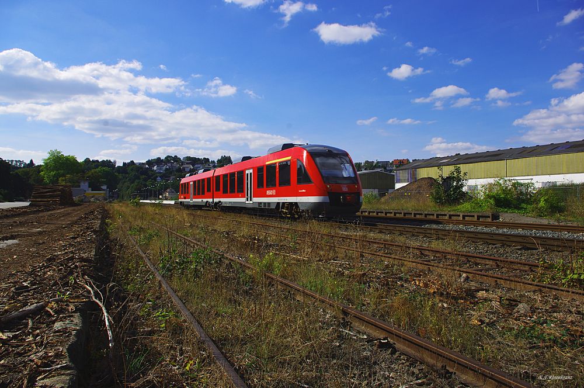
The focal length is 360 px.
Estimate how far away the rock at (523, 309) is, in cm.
448.0
